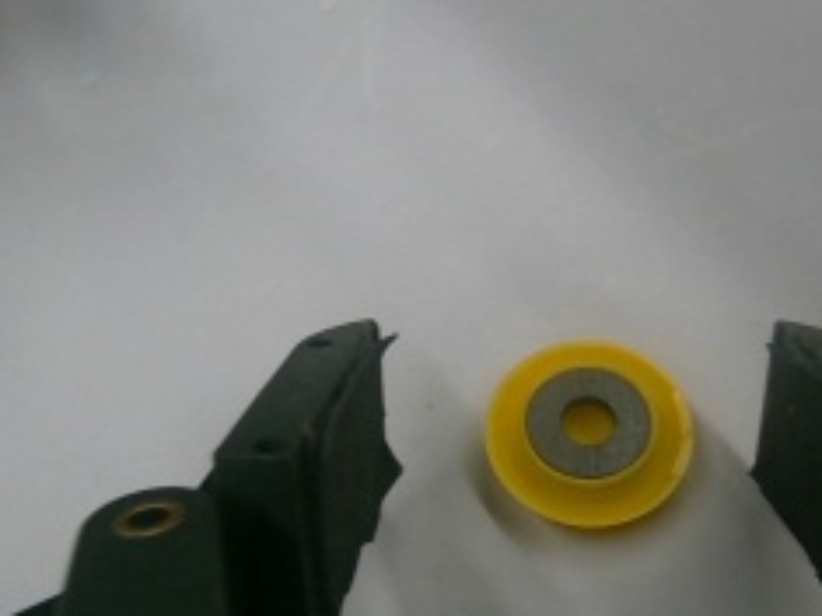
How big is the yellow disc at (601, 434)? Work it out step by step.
True size ~ 2.9 cm
Edges: (487, 434), (690, 434)
Apparent size = 690 - 487 = 203 px
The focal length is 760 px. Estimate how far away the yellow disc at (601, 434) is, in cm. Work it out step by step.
Distance from the camera = focal length * true size / apparent size = 760 * 2.9 / 203 = 10.9 cm
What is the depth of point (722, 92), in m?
0.152
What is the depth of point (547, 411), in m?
0.109
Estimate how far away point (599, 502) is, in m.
0.103
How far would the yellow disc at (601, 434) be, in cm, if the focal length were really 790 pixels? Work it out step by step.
Distance from the camera = focal length * true size / apparent size = 790 * 2.9 / 203 = 11.3 cm
